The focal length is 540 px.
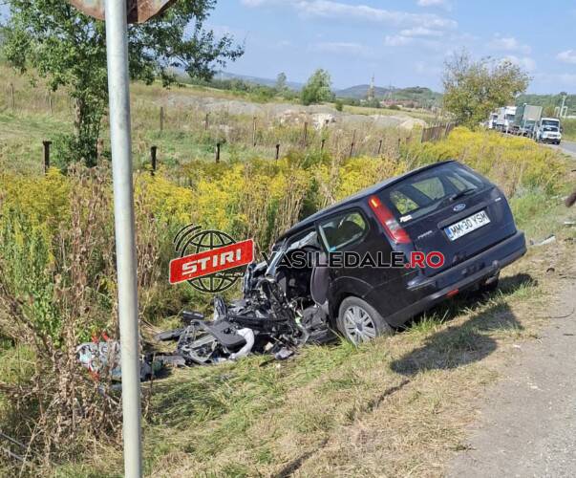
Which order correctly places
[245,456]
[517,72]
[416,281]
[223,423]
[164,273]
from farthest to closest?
[517,72] > [164,273] > [416,281] > [223,423] > [245,456]

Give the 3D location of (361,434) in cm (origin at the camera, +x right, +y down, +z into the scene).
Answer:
(47, 125, 344)

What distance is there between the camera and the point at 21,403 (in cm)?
386

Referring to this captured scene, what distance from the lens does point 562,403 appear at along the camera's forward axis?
370 centimetres

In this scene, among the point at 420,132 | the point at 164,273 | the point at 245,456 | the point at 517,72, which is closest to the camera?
the point at 245,456

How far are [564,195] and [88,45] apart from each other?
13.3 m

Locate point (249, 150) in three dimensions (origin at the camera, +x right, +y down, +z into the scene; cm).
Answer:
(-164, -379, 2308)

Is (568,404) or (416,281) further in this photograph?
(416,281)

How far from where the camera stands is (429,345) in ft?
16.0

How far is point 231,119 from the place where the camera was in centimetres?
3073

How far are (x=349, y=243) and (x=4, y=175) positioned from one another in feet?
13.9

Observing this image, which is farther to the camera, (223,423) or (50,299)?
(50,299)

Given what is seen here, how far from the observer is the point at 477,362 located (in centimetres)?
434

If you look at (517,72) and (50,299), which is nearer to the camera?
(50,299)

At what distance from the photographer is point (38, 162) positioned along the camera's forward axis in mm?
14203

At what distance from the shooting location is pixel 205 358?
5.73 metres

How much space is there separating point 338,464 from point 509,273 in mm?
5246

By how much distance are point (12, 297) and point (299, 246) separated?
10.7 feet

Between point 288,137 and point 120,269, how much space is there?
25.3 m

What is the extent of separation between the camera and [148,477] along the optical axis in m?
3.41

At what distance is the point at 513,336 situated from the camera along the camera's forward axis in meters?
4.84

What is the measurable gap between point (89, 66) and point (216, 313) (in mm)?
7499

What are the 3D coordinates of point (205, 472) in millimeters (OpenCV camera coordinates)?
(-495, 1408, 3244)
